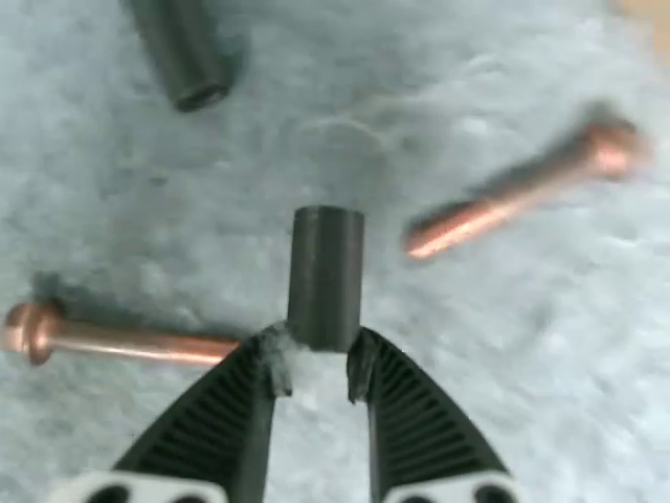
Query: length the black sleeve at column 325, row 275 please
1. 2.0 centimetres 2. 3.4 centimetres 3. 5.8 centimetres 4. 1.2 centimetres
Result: 2
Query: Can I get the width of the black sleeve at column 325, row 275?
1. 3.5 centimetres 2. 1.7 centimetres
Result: 2
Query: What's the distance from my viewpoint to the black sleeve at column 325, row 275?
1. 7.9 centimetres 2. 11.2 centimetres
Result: 2
